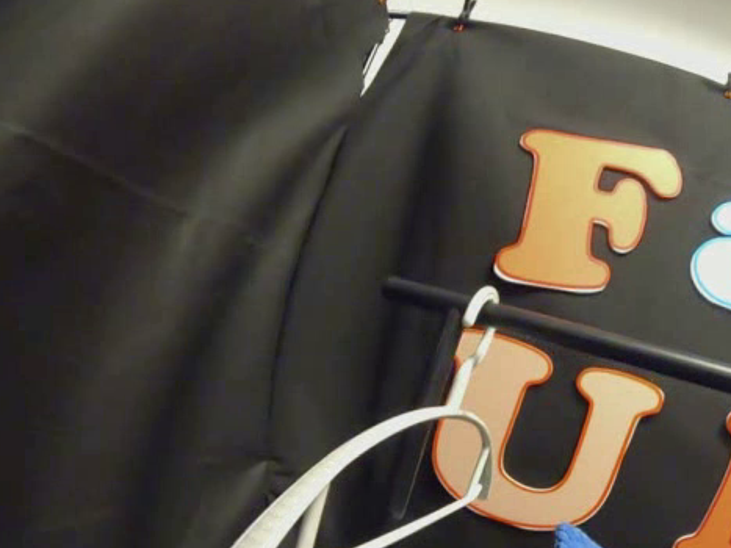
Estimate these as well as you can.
Out of pixel <504, 537> and pixel <340, 492>, which one is the farther away?
pixel <340, 492>

If you measured straight from pixel <504, 537> to pixel <493, 5> with a ruler, what would you get? [centimetres]
120.6

From where the camera stands, is pixel <306, 295> or pixel <407, 0> closer?
pixel <306, 295>

Camera distance of pixel <169, 270>? [centimetres]
58.9

